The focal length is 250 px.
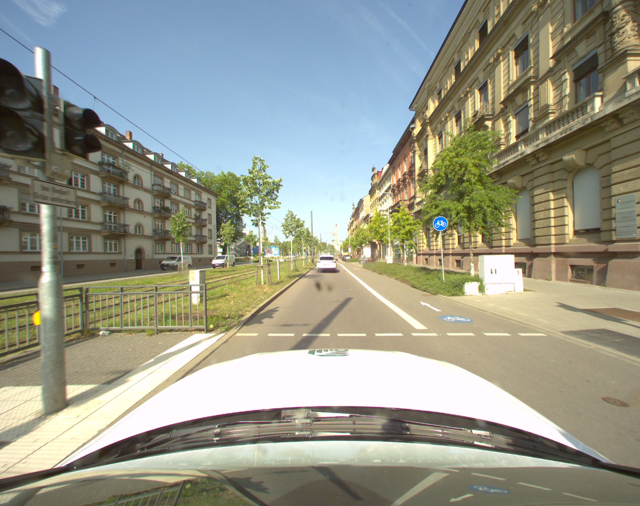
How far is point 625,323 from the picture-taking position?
16.3 feet

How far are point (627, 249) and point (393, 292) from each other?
8.08 meters

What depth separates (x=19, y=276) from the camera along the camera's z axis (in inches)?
803

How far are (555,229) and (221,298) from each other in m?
15.1

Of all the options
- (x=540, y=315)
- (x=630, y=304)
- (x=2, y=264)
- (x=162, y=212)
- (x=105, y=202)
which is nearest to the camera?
(x=540, y=315)

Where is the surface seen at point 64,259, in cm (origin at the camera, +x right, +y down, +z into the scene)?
(-2391, 59, 2376)

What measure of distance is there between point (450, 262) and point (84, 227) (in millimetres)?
35772

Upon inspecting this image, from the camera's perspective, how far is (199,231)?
48.2 meters

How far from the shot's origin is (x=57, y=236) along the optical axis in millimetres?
23264

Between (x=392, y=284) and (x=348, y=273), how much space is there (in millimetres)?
7592

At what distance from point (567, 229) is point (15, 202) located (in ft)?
120

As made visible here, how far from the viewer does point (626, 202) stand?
27.9 ft

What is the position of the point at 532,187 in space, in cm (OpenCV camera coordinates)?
(1110, -335, 1273)

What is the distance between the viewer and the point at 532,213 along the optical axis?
13.1 meters

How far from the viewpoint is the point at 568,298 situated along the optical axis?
7419mm

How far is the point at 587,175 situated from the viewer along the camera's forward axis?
33.7ft

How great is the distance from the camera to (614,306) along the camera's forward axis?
6.30 metres

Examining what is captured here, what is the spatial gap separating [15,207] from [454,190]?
31.7m

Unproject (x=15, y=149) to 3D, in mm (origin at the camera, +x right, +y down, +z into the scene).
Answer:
(-2758, -927, 2322)

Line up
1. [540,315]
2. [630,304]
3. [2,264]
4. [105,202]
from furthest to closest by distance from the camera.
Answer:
1. [105,202]
2. [2,264]
3. [630,304]
4. [540,315]

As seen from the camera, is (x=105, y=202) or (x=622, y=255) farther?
(x=105, y=202)

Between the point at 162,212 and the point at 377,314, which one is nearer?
the point at 377,314

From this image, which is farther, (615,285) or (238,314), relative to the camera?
(615,285)
